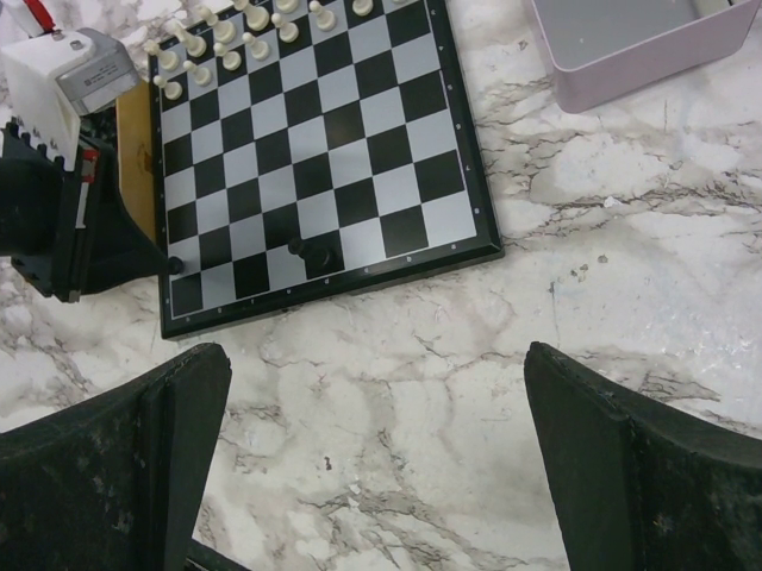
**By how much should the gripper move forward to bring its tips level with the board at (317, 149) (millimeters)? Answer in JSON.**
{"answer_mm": 254}

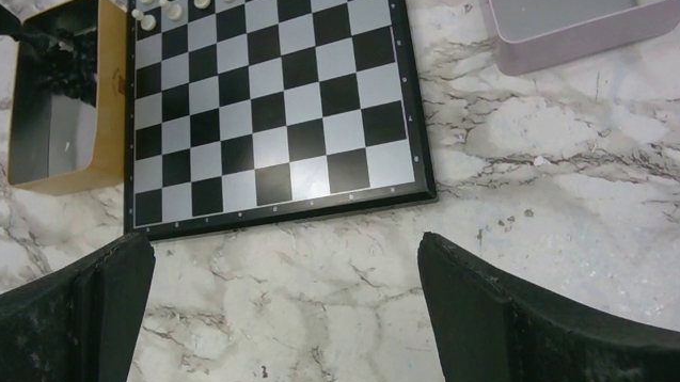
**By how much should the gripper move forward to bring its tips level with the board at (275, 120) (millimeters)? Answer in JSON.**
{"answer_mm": 209}

